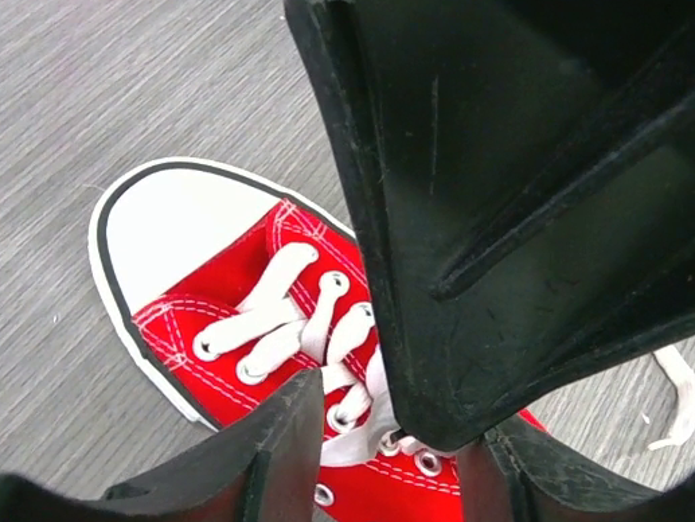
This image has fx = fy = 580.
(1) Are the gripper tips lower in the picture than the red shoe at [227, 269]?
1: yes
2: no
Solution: 1
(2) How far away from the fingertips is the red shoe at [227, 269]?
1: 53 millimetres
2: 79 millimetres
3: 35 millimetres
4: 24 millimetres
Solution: 2
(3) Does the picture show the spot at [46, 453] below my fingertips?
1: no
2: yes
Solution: 2
